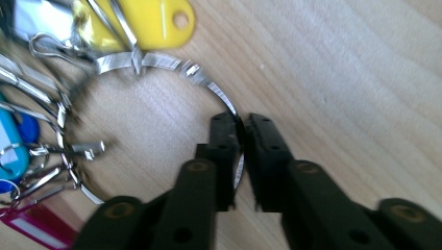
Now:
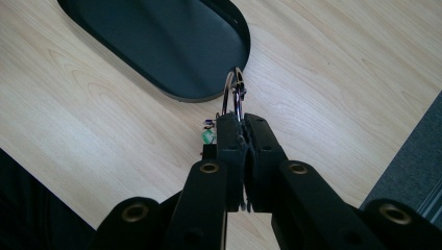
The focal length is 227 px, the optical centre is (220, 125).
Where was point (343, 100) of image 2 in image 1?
out of view
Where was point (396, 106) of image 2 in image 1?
out of view
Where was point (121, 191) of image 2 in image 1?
out of view
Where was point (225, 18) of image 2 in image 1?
out of view
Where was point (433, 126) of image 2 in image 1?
out of view
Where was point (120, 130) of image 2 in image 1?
out of view
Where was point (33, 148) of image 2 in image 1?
out of view
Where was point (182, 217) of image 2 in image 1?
on the gripper
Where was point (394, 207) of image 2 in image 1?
on the gripper
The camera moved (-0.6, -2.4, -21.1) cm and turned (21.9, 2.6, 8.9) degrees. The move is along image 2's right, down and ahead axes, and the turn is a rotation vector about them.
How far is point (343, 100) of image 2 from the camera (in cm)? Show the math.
Match in image 1: out of view, so can't triangulate
Depth: about 32.9 cm
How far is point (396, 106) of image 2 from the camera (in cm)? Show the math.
Match in image 1: out of view, so can't triangulate
Depth: about 33.1 cm
